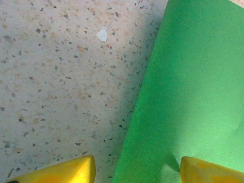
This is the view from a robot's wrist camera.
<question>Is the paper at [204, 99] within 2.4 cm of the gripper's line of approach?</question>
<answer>no</answer>
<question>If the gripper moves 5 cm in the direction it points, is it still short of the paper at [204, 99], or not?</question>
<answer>no</answer>
